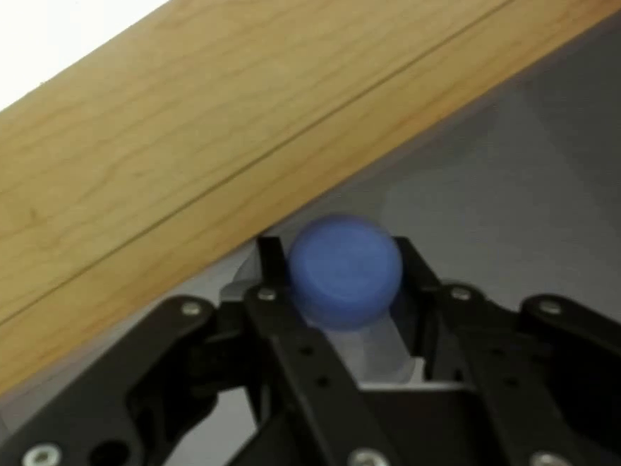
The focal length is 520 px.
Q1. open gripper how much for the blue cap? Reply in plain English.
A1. roughly 1.2 inches

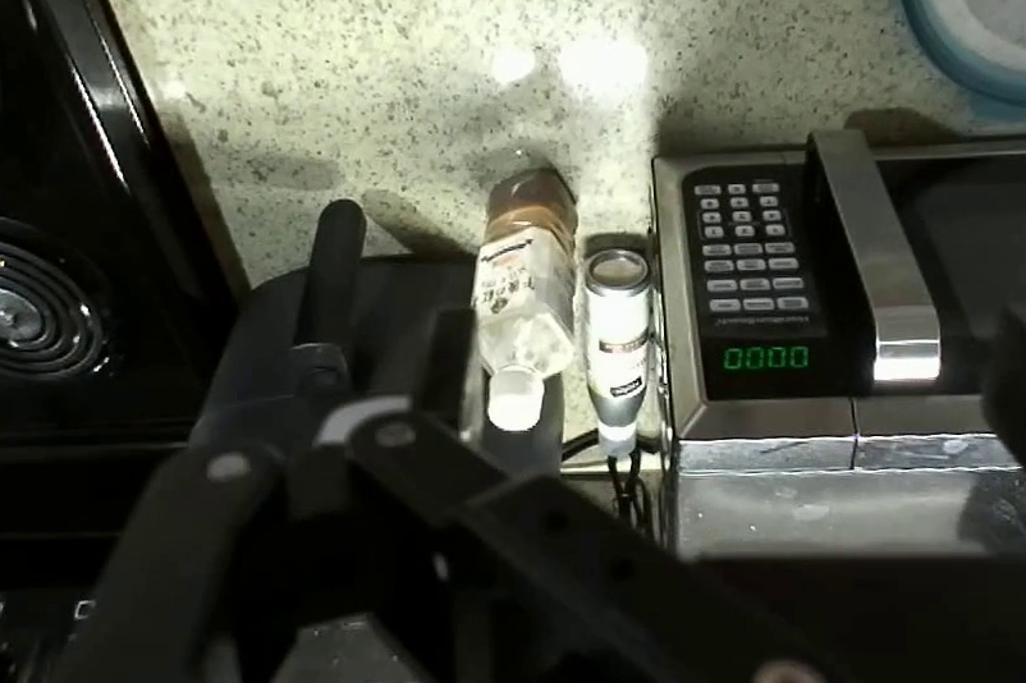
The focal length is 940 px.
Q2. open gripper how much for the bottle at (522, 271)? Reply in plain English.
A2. roughly 2.5 inches

